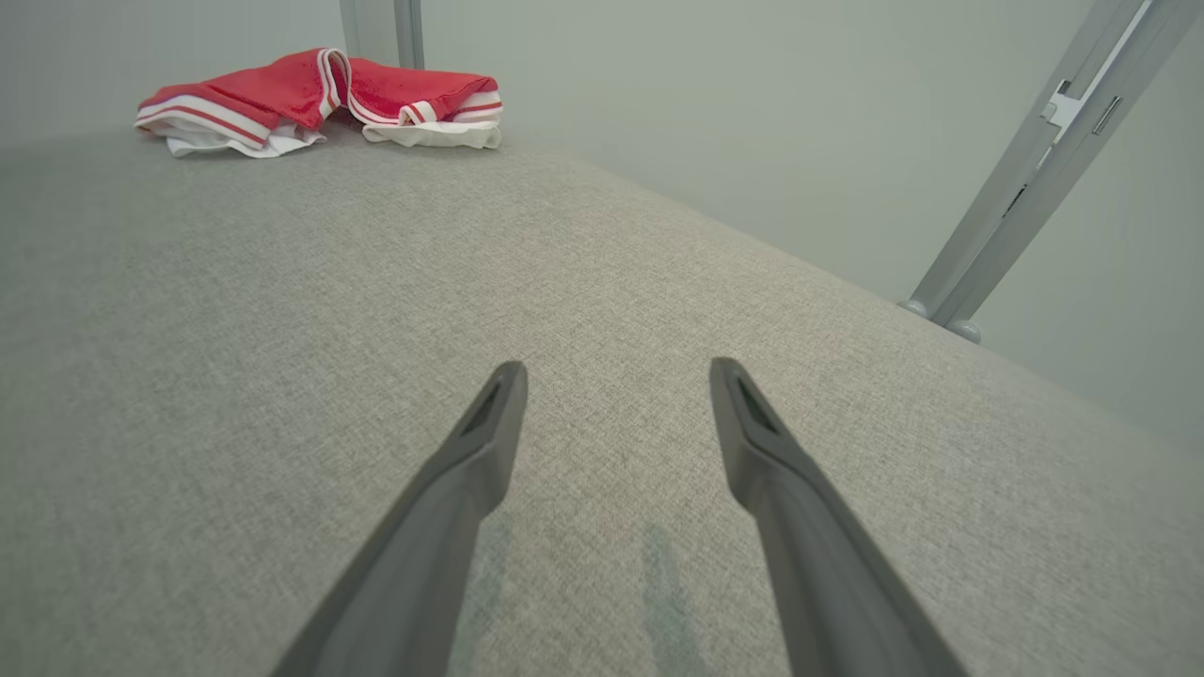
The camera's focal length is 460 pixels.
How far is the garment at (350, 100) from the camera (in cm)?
29.2
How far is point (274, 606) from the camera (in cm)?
10.4
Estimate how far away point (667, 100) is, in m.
0.607
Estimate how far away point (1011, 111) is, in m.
0.422
